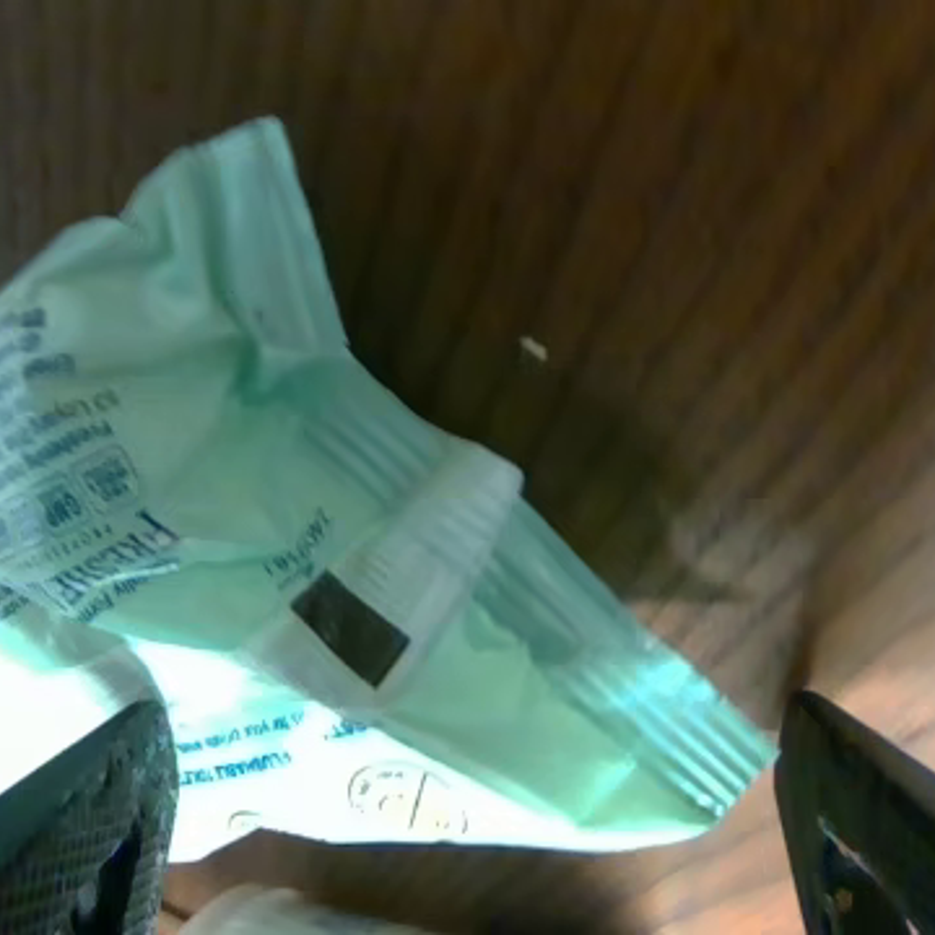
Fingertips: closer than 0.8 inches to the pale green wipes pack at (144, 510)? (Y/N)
N
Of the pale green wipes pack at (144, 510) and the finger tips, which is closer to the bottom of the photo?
the finger tips
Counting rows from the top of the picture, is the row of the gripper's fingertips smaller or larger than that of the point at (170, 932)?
smaller
